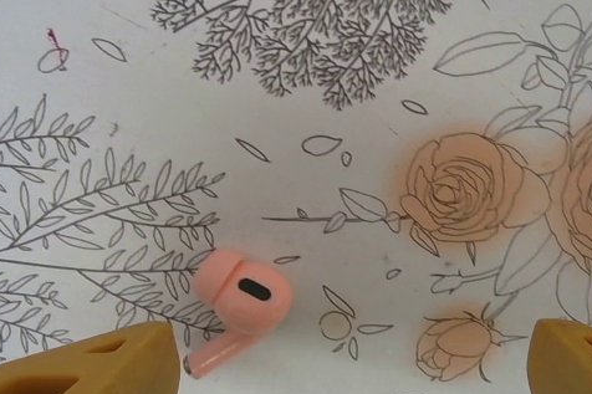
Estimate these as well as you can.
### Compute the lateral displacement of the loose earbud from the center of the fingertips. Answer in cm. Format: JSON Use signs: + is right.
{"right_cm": -2.4}

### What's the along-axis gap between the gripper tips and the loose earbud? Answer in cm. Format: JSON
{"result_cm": 1.1}

